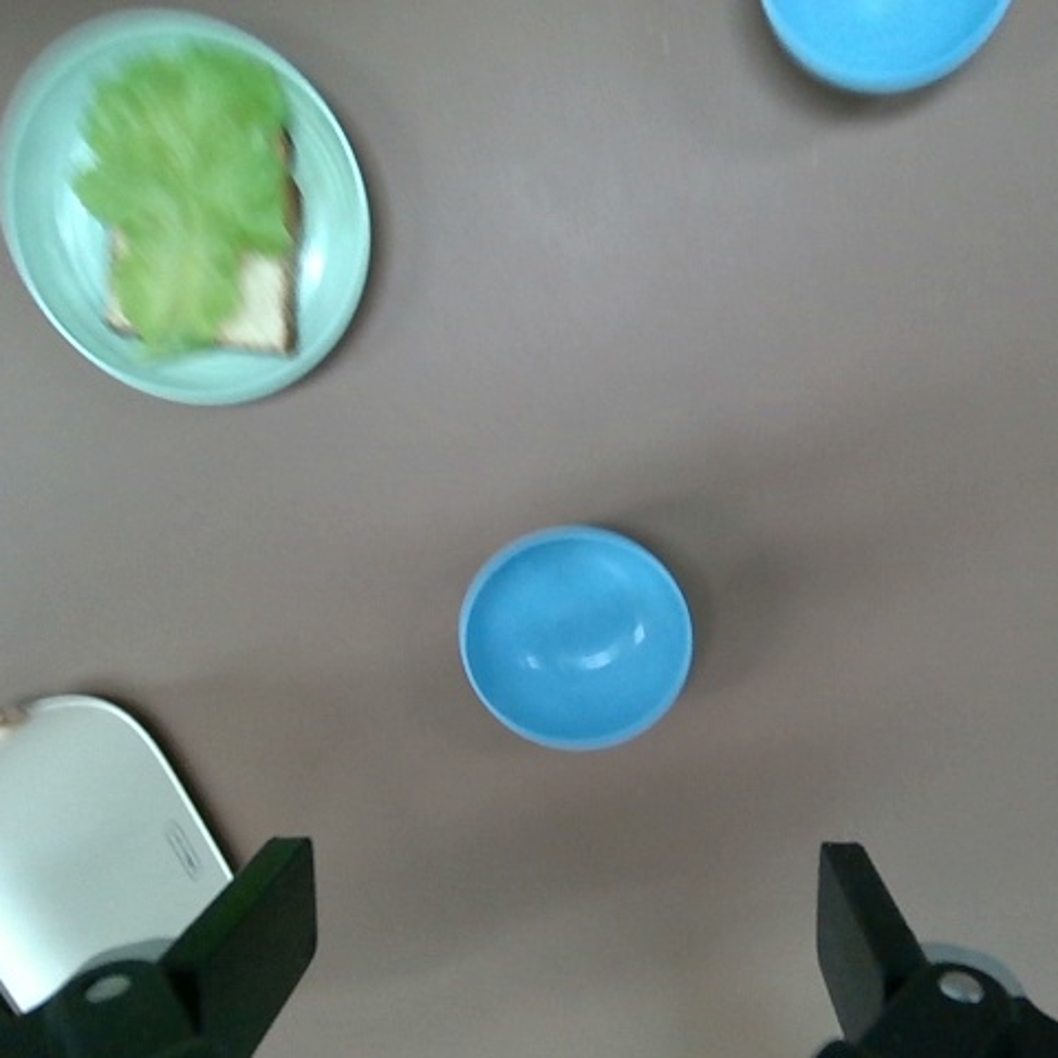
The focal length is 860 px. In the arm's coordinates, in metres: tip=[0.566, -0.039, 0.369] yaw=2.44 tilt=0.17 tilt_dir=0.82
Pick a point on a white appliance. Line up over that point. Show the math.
White appliance: at (49, 827)
Where the gripper would land: (611, 481)
Gap right in the picture ~ -0.309 m
Gap up in the picture ~ -0.163 m
Picture right, in the arm's axes = (cos(yaw), sin(yaw)) = (cos(2.44), sin(2.44)) = (-0.764, 0.645)
Picture up, in the arm's axes = (-sin(yaw), cos(yaw)) = (-0.645, -0.764)
Move = gap right * picture right + gap up * picture up = -0.309 * (-0.764, 0.645) + (-0.163) * (-0.645, -0.764) = (0.341, -0.075) m
Target = tip + move = (0.566, -0.039) + (0.341, -0.075) = (0.907, -0.114) m
Distance to move = sqrt(0.341**2 + (-0.075)**2) = 0.349 m
Lined up before the move (within 0.02 m)? 0.349 >= 0.02, so no
